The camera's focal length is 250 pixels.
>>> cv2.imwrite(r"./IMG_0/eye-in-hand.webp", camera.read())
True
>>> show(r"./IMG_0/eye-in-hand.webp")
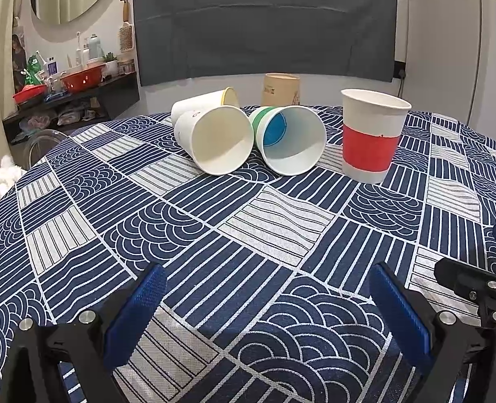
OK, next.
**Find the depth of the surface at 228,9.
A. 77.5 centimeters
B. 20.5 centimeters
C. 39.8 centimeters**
A

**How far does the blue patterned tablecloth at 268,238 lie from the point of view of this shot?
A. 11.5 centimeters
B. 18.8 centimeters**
B

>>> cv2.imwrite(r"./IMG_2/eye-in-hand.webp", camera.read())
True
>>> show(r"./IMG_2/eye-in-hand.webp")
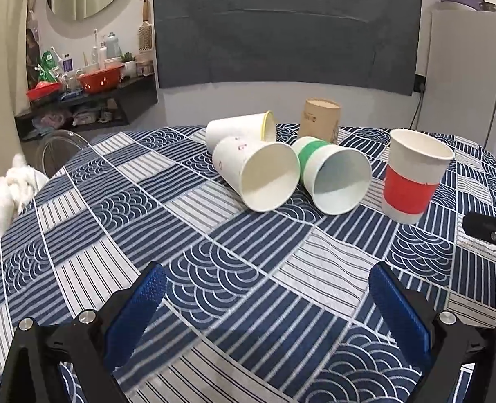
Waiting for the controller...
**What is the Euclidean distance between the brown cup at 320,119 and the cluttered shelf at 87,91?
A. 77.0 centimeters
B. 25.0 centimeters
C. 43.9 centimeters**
A

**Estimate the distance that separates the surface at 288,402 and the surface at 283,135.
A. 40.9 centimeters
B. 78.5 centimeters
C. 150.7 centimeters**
A

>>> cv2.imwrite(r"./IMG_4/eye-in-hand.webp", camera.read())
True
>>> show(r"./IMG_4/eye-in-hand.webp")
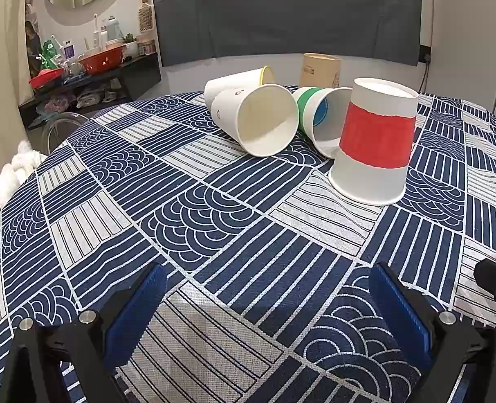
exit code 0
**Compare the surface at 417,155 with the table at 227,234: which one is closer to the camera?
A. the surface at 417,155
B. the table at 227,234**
B

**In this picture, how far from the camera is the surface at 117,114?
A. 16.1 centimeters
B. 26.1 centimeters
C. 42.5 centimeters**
C

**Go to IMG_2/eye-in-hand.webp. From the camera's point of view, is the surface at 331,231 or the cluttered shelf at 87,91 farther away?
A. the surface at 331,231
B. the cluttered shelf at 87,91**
B

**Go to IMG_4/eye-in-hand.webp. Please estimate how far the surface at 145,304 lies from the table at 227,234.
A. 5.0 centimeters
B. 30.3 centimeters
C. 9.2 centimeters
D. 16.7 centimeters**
C

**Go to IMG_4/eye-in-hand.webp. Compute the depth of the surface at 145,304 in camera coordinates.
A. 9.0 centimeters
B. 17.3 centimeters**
A

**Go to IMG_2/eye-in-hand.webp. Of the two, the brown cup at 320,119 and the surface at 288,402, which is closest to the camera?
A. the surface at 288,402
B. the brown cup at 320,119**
A

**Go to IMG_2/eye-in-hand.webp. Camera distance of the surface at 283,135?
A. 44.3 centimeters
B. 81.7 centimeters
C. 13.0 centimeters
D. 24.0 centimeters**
A

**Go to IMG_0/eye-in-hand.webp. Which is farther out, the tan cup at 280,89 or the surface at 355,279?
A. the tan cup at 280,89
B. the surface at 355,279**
A

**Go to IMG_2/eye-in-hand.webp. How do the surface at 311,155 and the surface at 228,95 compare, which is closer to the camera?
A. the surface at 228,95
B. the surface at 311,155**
B

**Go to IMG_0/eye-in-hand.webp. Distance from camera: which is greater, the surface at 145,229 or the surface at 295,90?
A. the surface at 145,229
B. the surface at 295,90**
B

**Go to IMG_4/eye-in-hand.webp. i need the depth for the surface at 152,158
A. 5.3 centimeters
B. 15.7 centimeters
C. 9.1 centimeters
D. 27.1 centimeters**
D

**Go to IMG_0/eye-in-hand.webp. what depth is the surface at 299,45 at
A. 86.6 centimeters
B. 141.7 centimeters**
A

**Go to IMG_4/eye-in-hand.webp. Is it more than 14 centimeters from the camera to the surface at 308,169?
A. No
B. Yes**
B

